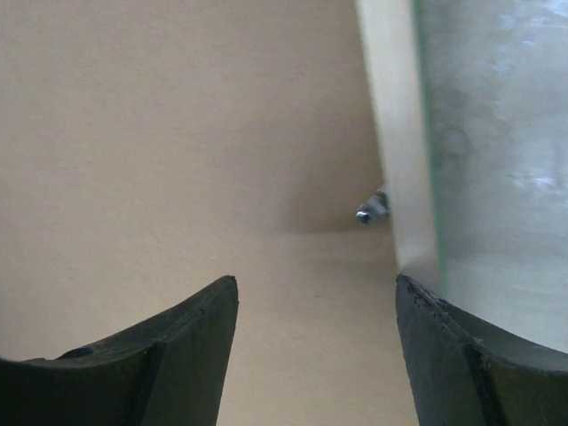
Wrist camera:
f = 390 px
How far does the spot at pixel x=88, y=351 lie from the point of view of this shot?
(1) 8 cm (2) 3 cm (3) 5 cm
(1) 8 cm
distance from camera to the spot at pixel x=239, y=285?
(1) 21 cm (2) 12 cm
(1) 21 cm
Is it the case that the spot at pixel x=512, y=210 is closer to the camera than the spot at pixel x=279, y=134?
(1) Yes (2) No
(1) Yes
Find the distance between the spot at pixel x=185, y=156 and the camera.
(1) 56 cm (2) 11 cm (3) 33 cm (4) 19 cm
(4) 19 cm
How far away does the spot at pixel x=292, y=235 sit from the point where this was shot?
(1) 18 cm (2) 39 cm
(1) 18 cm
Guess how far the spot at pixel x=40, y=43 is from the lens.
(1) 12 cm (2) 19 cm (3) 5 cm (4) 7 cm
(2) 19 cm
